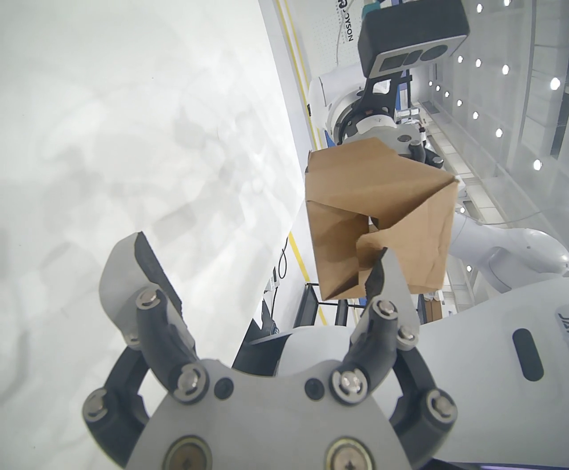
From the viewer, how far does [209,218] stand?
31.1 cm

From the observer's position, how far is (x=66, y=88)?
6.21 inches

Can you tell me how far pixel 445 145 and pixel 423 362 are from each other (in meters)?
7.064

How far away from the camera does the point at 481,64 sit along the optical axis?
378.8 cm

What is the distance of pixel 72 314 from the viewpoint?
0.527 ft

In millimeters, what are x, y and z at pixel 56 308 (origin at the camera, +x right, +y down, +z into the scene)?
(-165, 53, 151)

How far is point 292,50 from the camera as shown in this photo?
2350 mm

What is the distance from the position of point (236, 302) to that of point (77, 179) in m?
0.273

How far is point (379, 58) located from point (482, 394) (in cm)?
39.9

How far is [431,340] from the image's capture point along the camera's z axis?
34.6cm

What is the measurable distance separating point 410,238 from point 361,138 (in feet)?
0.445

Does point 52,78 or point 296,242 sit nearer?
point 52,78

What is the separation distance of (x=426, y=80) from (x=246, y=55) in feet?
23.071

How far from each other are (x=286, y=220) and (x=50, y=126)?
48.1cm

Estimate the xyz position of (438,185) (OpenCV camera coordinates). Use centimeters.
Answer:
(9.1, -2.9, 11.2)

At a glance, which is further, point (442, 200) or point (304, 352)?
point (304, 352)

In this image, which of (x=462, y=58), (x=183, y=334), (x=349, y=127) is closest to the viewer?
(x=183, y=334)

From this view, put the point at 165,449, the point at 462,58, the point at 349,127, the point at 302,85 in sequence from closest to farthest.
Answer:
the point at 165,449, the point at 349,127, the point at 302,85, the point at 462,58

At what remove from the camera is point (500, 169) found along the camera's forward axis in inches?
155.82

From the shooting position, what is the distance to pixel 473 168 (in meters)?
4.692

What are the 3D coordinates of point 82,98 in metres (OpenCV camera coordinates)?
(-0.164, -0.121, 0.169)

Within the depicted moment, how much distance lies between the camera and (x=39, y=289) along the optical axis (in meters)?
0.143

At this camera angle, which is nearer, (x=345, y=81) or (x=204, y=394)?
(x=204, y=394)
